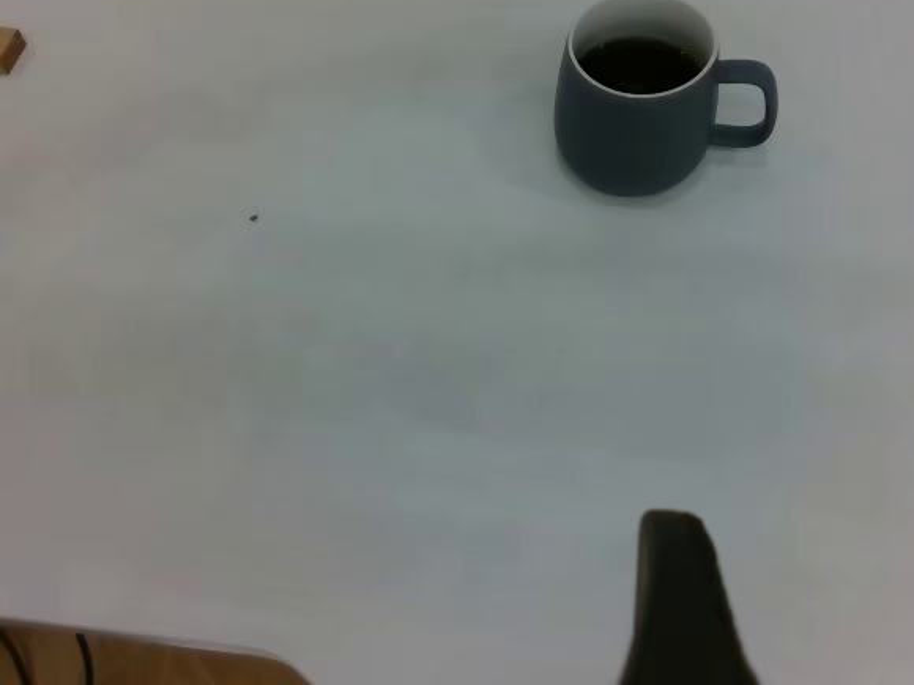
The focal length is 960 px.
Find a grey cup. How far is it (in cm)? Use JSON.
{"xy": [639, 109], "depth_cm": 50.6}
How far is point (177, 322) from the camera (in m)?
0.55
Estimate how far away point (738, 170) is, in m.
0.59
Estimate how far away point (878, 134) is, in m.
0.60
